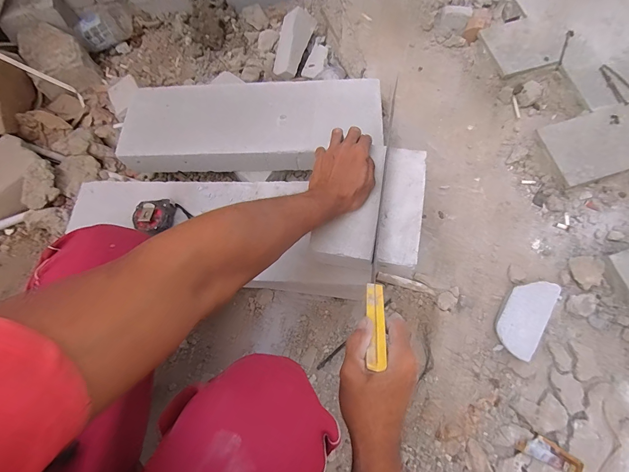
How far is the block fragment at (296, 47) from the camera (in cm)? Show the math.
Endpoints: (305, 9), (276, 76)
True size ≈ 21.5 cm
Size in pixels = √((305 − 276)² + (76 − 9)²) = 73 px
Focal length ≈ 320 px
Distance = focal length × true size / size in pixels = 320 × 21.5 / 73 = 94.2 cm
